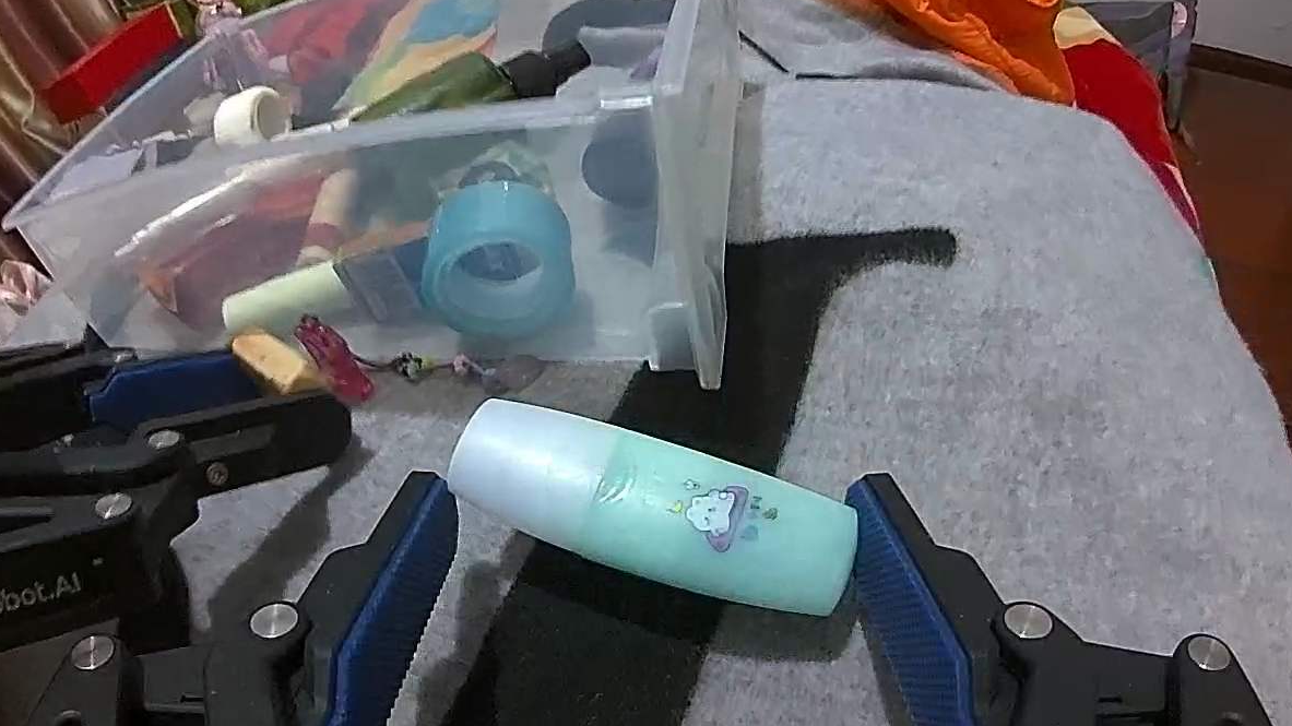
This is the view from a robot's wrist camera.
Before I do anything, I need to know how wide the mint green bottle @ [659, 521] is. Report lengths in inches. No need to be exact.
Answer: I'd estimate 1in.
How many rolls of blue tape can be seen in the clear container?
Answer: There is one roll of blue tape.
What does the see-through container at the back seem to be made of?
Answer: It seems to be made of clear plastic.
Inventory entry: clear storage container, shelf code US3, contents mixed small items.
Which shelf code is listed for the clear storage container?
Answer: US3
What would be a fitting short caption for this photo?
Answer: Robot gripper holding a mint green bottle
